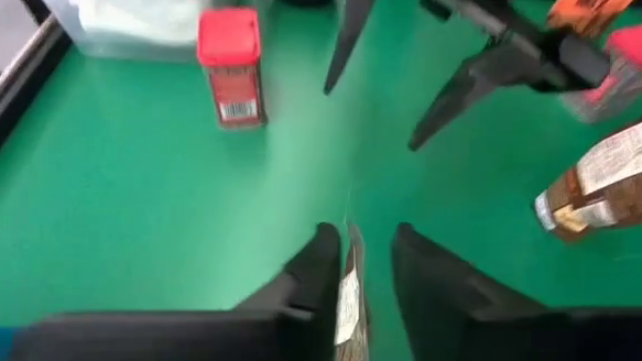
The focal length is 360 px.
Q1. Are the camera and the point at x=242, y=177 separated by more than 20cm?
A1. yes

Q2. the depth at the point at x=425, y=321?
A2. 7.5cm

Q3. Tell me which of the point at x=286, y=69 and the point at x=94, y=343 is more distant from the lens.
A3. the point at x=286, y=69

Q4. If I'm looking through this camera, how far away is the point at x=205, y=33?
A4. 29.2cm

